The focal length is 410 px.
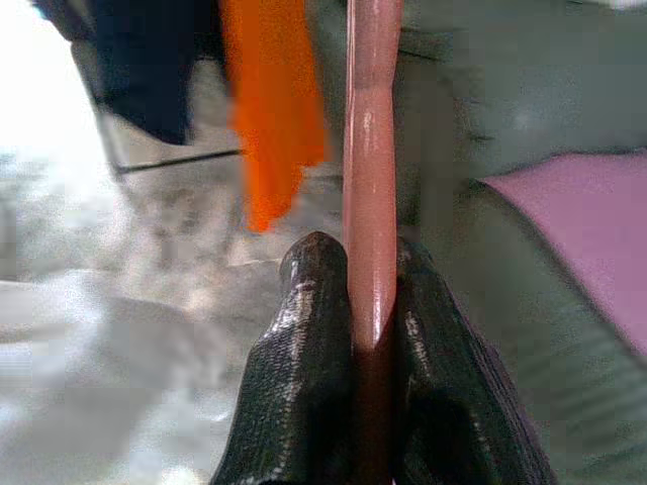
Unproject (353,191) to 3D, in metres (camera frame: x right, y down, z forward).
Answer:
(0.006, -0.009, 0.079)

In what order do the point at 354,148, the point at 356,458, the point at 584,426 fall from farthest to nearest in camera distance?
the point at 584,426 > the point at 354,148 > the point at 356,458

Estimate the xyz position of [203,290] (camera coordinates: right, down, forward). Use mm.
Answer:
(-273, 120, 929)

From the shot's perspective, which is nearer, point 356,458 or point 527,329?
point 356,458

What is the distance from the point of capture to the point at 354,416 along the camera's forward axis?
0.209 feet

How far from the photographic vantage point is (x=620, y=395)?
417mm

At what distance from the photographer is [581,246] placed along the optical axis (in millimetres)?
476

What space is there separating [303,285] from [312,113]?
0.830 meters

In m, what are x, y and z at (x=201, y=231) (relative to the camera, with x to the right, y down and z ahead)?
(-0.313, -0.015, 1.046)

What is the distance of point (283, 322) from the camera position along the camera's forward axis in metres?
0.064

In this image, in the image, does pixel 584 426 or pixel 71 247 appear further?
pixel 71 247

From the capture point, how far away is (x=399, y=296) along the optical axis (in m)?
0.070

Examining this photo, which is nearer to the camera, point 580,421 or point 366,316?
point 366,316

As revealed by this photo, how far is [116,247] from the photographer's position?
1014 millimetres

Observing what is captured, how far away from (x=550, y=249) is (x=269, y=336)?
1.670ft

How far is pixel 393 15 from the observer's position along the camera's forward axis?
3.39 inches

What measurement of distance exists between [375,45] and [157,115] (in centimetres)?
55.1

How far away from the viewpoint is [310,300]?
0.067 metres

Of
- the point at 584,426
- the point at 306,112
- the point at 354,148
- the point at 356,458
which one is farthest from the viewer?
the point at 306,112

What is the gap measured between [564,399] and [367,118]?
20.15 inches

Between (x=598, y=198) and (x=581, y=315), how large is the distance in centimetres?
17.1

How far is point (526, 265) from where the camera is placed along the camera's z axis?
50.9 cm

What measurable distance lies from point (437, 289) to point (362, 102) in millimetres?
42
